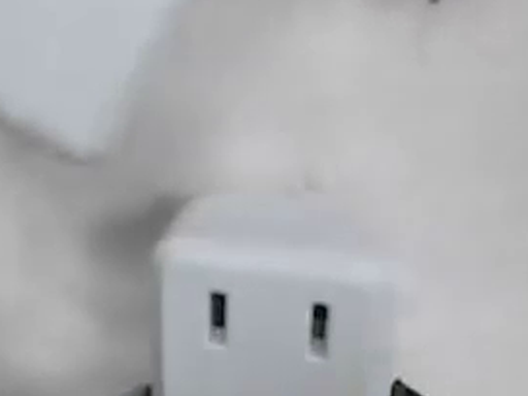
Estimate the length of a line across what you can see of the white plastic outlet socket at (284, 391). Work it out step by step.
Physical size ≈ 2.8 cm
Edge pixels: (156, 391), (391, 391)
Size in the image = 391 - 156 = 235 px
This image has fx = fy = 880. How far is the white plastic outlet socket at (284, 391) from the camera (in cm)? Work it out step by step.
Depth = focal length · physical size / size in the image = 880 · 2.8 / 235 = 10.5 cm
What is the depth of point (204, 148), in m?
0.104
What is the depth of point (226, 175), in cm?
10.6
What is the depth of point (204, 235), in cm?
10.2
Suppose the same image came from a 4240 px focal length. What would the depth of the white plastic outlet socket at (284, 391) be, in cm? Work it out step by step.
Depth = focal length · physical size / size in the image = 4240 · 2.8 / 235 = 50.5 cm
